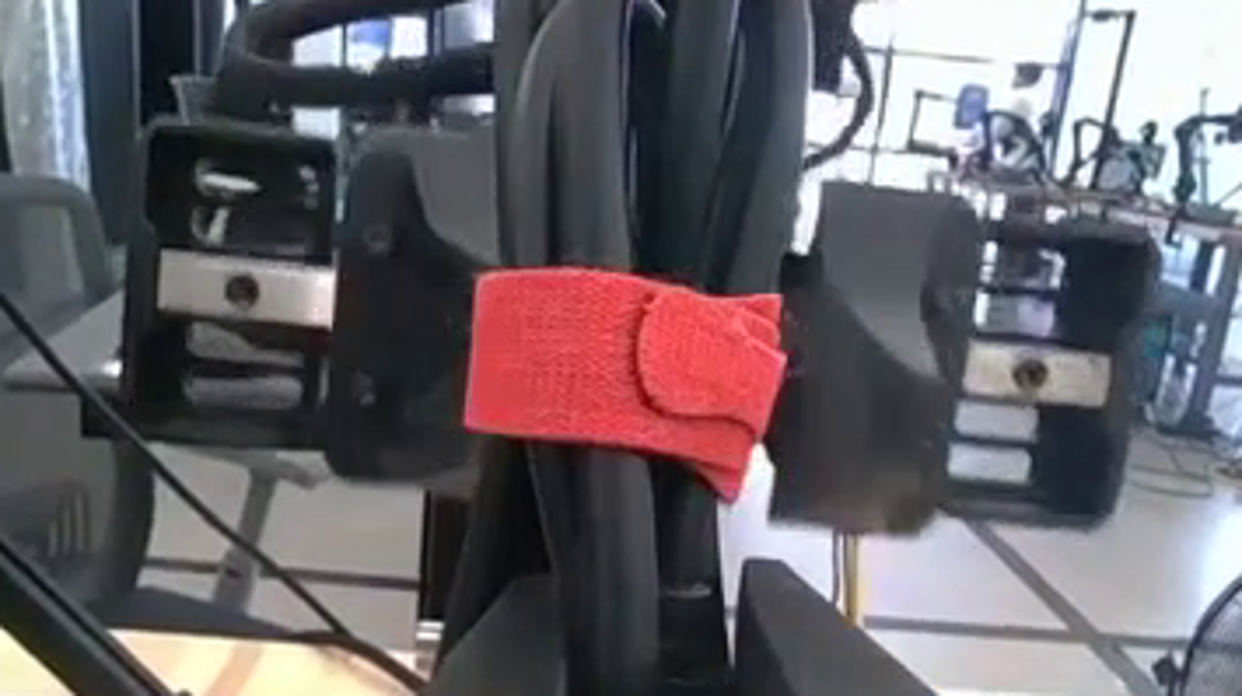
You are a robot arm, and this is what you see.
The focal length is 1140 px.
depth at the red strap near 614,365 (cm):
8.9
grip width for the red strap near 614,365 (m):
0.013
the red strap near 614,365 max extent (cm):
2.5
